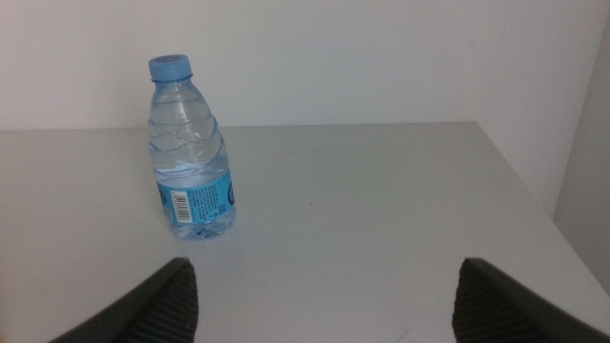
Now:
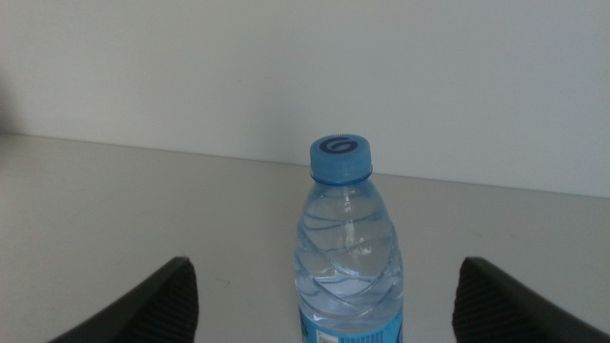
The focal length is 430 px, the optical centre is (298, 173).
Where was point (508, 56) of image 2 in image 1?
[296, 18]
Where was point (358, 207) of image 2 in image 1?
[186, 95]
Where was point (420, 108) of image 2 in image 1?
[243, 61]
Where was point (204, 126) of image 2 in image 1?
[62, 91]
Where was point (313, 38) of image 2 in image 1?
[152, 7]
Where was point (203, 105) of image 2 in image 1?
[59, 71]
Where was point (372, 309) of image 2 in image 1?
[206, 166]
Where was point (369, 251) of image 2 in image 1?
[197, 124]
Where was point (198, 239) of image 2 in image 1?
[69, 177]
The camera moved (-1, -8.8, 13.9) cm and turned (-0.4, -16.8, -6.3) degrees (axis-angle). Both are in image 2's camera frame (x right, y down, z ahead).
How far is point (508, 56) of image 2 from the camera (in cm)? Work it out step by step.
Same point in image 1: (296, 18)
Lens distortion: small
Corrected for the turn = (296, 18) rotated by (0.4, 16.8, 6.3) degrees = (444, 15)
Disparity in x = 444 - 508 = -64 px
Pixels from centre = 444 - 298 = 146 px
Depth = (focal length * move right - pixels from centre * move ahead) / disparity = (430 * (-1) - 146 * 13.9) / (-64) = (-430 - 2029.4) / (-64) = -2459.4 / (-64) = 38.4 cm
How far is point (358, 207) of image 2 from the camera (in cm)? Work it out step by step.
Same point in image 1: (186, 95)
Lens distortion: small
Corrected for the turn = (186, 95) rotated by (0.4, 16.8, 6.3) degrees = (323, 90)
Disparity in y = 90 - 207 = -117 px
Pixels from centre = 90 - 173 = -83 px
Depth = (focal length * move down - pixels from centre * move ahead) / disparity = (430 * (-8.8) - (-83) * 13.9) / (-117) = (-3784 - (-1153.7)) / (-117) = -2630.3 / (-117) = 22.5 cm
